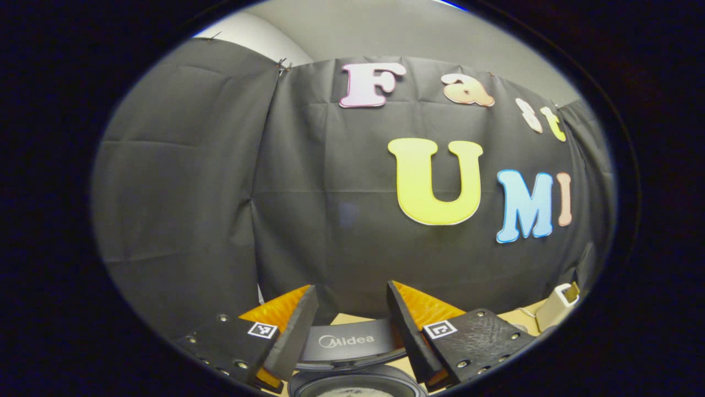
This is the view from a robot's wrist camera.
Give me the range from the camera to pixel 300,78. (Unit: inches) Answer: 27.3 inches
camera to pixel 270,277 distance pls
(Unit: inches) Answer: 24.3 inches
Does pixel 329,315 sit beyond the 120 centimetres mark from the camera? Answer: no
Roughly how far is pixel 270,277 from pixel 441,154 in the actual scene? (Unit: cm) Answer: 86.1 centimetres
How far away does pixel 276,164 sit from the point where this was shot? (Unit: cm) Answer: 63.0 centimetres
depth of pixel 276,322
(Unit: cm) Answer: 7.8 centimetres
